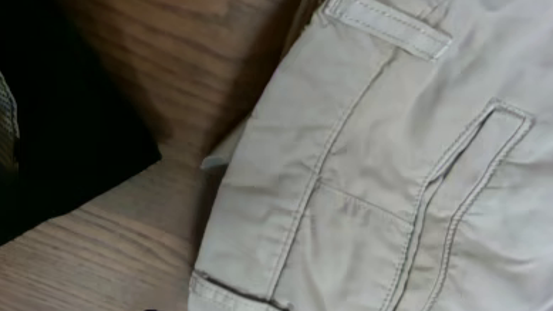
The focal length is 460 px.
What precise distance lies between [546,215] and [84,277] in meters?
0.24

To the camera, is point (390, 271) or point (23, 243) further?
point (23, 243)

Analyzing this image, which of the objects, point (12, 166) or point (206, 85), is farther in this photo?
point (206, 85)

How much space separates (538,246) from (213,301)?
0.521ft

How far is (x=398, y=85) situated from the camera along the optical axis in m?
0.20

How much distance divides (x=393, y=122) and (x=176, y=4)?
0.11 metres

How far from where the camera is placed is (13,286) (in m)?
0.25

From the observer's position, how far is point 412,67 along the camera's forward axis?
7.60 inches

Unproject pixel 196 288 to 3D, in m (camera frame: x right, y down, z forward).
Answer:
(-0.037, 0.063, 0.213)

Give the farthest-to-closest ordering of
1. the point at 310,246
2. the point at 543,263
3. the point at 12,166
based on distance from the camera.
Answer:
the point at 543,263 > the point at 310,246 > the point at 12,166

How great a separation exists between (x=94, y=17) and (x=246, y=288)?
14.2 centimetres

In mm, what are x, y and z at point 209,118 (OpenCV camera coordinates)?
(-33, -18, 228)

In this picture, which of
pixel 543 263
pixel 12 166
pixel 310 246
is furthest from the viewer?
pixel 543 263

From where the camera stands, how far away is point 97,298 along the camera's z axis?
9.99 inches

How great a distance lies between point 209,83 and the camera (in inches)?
8.75

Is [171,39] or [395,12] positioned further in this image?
[171,39]

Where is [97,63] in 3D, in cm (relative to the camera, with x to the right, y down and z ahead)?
(-8.3, -4.3, 21.2)

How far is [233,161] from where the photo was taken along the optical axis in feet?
0.65

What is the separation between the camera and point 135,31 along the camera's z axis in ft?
0.70

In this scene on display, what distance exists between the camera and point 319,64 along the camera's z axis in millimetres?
185

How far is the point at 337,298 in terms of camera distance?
210mm

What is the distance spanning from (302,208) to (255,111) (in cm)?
4.7

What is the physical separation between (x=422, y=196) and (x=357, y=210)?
1.28 inches
